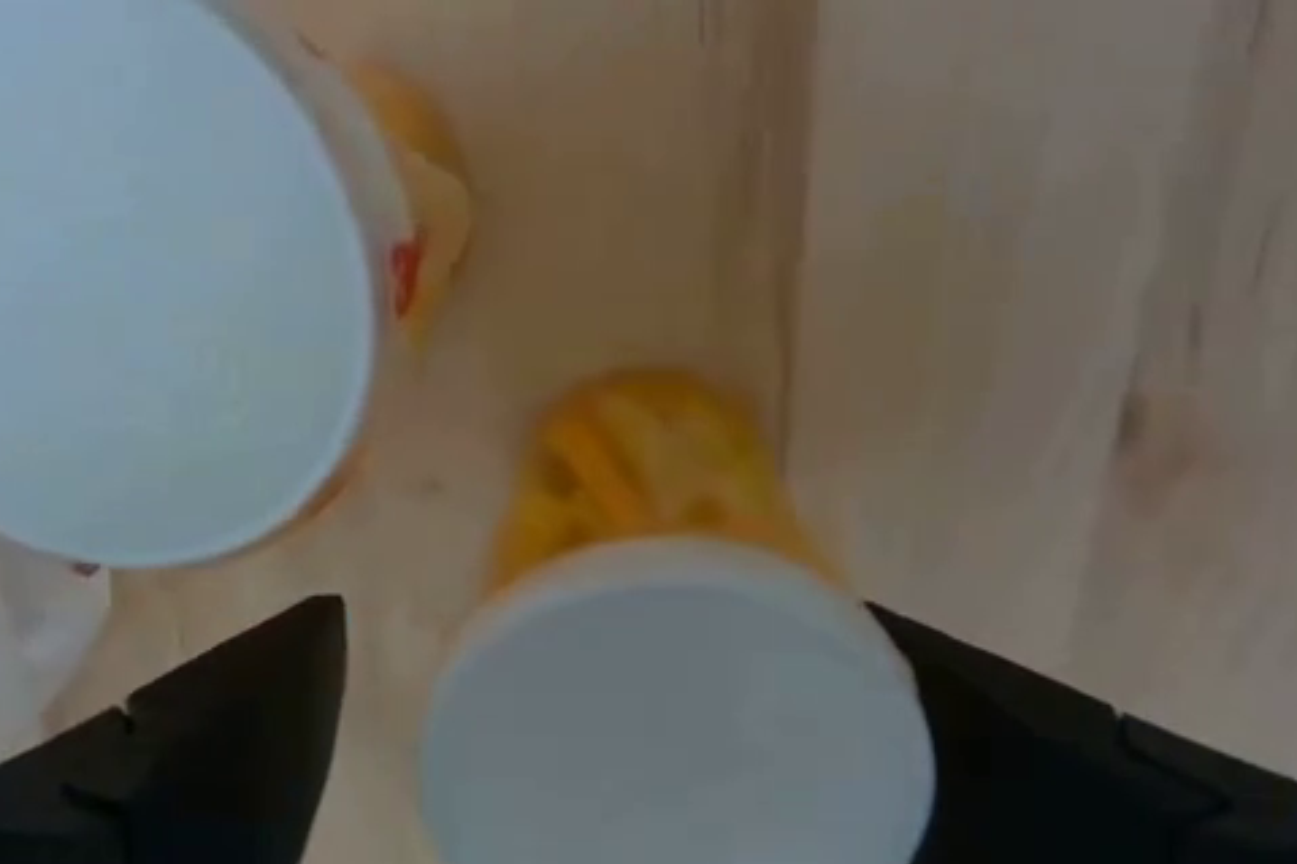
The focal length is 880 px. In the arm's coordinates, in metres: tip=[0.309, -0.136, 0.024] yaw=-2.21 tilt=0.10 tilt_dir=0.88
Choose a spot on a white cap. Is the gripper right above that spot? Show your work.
White cap: at (680, 767)
Going straight down, the gripper lands at: (602, 649)
Gap right in the image ≈ 0.008 m
Gap up in the image ≈ 0.008 m (measured parallel to the ground, though from here the point appears below the landing spot)
Image right, in the arm's axes = (cos(yaw), sin(yaw)) = (cos(-2.21), sin(-2.21)) = (-0.597, -0.803)
Image up, in the arm's axes = (-sin(yaw), cos(yaw)) = (0.803, -0.597)
Move = gap right × image right + gap up × image up = 0.008 × (-0.597, -0.803) + 0.008 × (0.803, -0.597) = (0.002, -0.011) m
Target = tip + move = (0.309, -0.136) + (0.002, -0.011) = (0.311, -0.147) m
Length of the move = √(0.002² + (-0.011)²) = 0.011 m
Lined up (within 0.02 m)? 0.011 < 0.02, so yes
